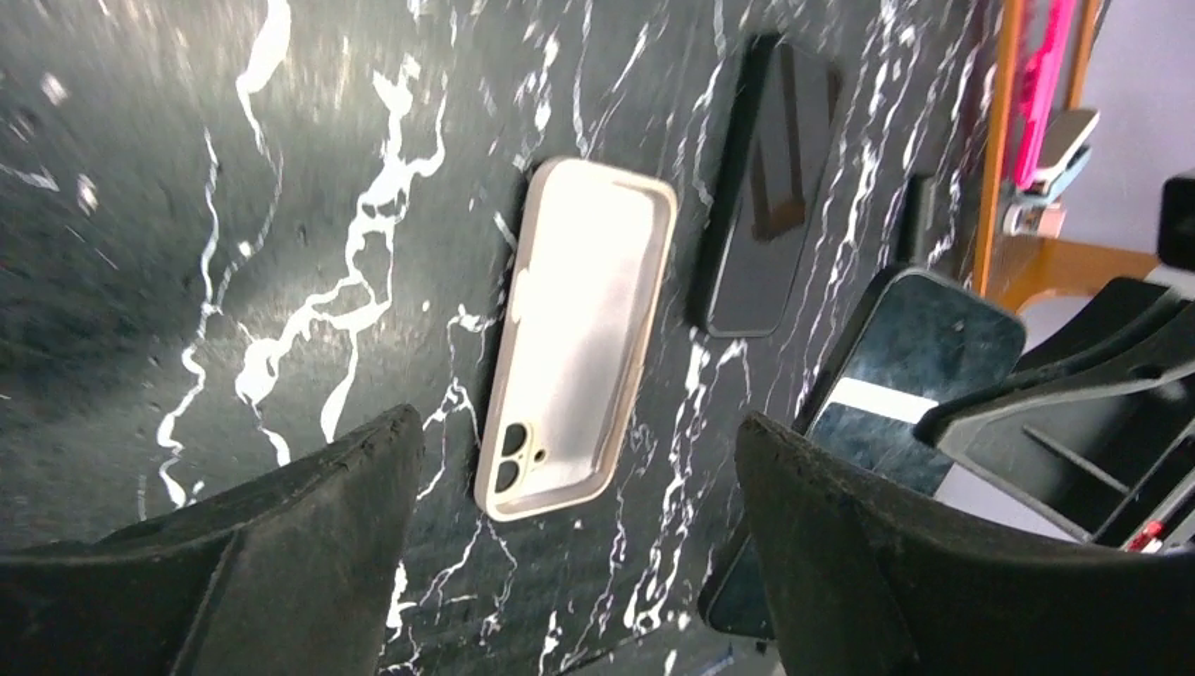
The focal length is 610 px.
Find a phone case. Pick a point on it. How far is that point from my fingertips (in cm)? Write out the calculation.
Where the fingertips would meet: at (576, 416), depth ≈ 14.9 cm
Phone case: at (599, 214), depth ≈ 25.5 cm
Forward = object depth - fingertip depth = 25.5 - 14.9 = 10.6 cm
Right of the fingertips ≈ 0.8 cm
Down from the fingertips ≈ -7.2 cm
Total distance = sqrt(forward^2 + right^2 + down^2) = sqrt(10.6^2 + 0.8^2 + (-7.2)^2) = 12.8 cm
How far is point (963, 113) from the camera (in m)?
0.462
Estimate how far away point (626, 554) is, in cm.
35.0
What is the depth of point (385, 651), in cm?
25.5
